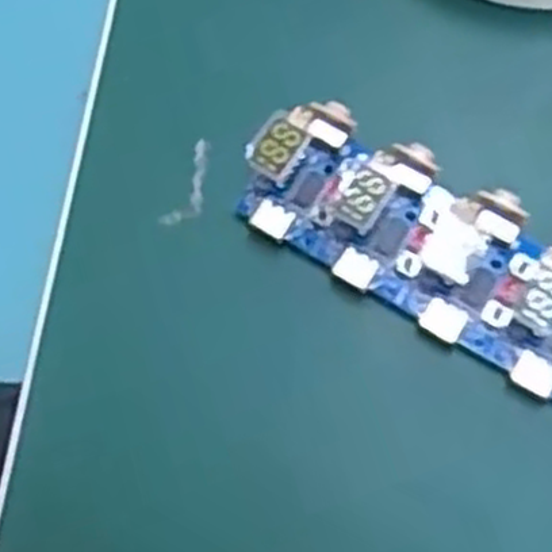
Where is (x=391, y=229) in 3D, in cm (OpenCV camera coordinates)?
(2.6, -1.1, 23.3)

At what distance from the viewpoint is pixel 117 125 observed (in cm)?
25.4

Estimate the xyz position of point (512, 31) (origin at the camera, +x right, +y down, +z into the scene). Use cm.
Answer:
(5.9, -6.0, 25.0)

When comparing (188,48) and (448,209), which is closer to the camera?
(448,209)

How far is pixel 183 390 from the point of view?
239mm

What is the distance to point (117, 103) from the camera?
255 mm

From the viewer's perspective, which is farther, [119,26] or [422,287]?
[119,26]

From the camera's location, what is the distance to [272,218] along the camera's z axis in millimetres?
233

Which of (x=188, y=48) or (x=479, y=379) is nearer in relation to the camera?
(x=479, y=379)

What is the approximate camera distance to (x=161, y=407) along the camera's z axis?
239 millimetres

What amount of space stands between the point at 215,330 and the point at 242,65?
6.7cm

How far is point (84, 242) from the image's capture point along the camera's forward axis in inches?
9.52

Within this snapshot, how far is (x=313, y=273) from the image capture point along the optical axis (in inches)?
9.29

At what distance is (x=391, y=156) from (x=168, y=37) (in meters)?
0.069

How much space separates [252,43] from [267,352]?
0.077 meters

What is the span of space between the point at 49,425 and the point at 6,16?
121.7 cm

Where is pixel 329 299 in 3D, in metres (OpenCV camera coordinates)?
(0.012, 0.005, 0.236)

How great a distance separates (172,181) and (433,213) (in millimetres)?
61

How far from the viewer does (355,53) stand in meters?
0.254

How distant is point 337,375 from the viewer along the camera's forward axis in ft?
0.777
